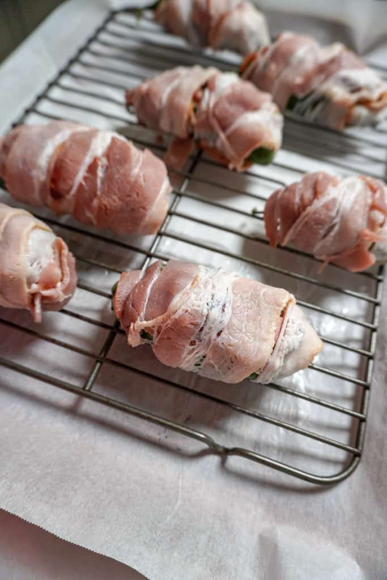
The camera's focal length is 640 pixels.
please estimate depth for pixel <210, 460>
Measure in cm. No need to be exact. Roughly 29 centimetres.
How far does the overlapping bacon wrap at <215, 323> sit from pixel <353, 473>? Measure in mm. 96 millimetres
